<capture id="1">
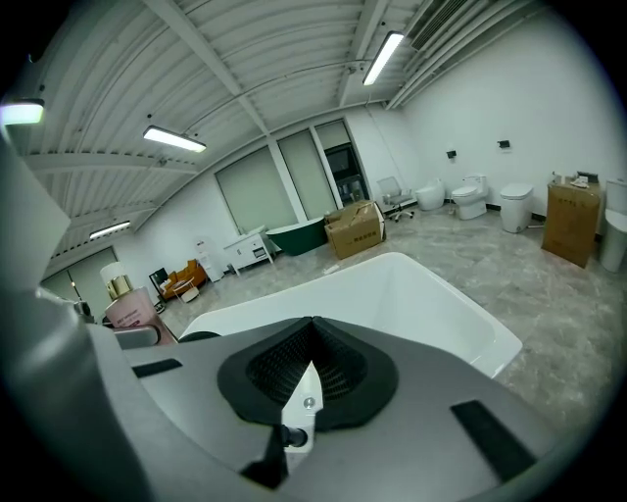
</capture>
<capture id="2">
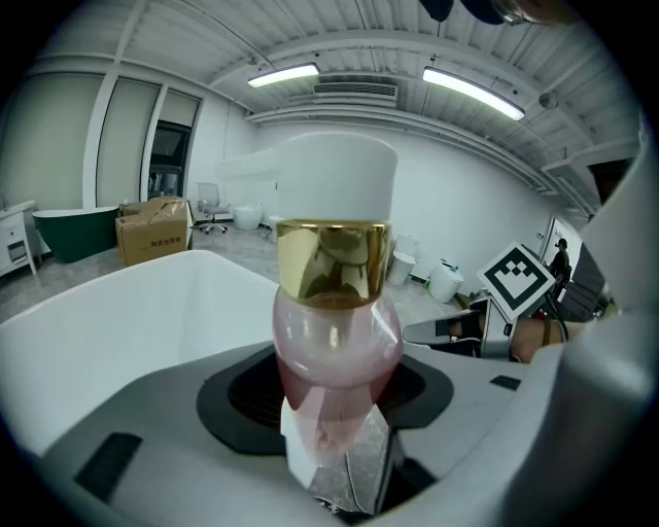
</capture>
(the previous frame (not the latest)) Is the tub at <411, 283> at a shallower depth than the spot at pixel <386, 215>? yes
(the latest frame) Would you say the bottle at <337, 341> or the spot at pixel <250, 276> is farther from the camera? The spot at pixel <250, 276> is farther.
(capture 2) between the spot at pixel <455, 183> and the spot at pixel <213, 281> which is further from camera The spot at pixel <455, 183> is farther.
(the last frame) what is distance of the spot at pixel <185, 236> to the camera 143 centimetres, roughly.
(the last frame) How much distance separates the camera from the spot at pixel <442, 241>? The depth is 224 centimetres.
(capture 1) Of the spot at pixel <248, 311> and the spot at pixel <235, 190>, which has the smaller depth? Pretty sure it's the spot at pixel <248, 311>.
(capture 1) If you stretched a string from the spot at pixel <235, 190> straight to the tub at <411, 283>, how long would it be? My estimate is 401 centimetres.
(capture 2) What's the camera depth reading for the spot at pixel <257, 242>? I'd say 254 centimetres.
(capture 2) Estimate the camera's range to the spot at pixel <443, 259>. 230 centimetres or so.
